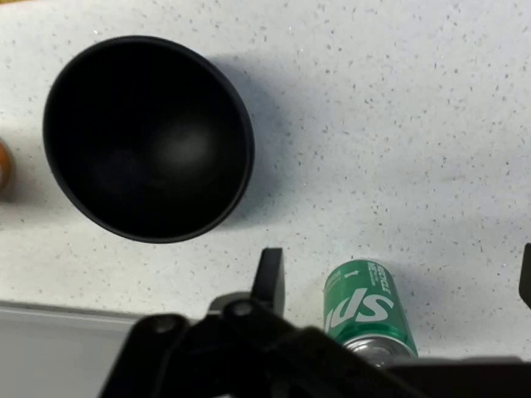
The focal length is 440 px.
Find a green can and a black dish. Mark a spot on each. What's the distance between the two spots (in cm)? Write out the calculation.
Green can: pixel (365, 321), depth ≈ 26.3 cm
Black dish: pixel (150, 135), depth ≈ 29.6 cm
Gap in the image plane ≈ 18.2 cm
Depth gap = 29.6 - 26.3 = 3.3 cm
Straight-line distance = √(gap in the image plane² + depth gap²) = √(18.2² + 3.3²) = 18.5 cm
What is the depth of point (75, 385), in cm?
38.0
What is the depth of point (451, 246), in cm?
34.1
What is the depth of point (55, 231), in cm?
34.2
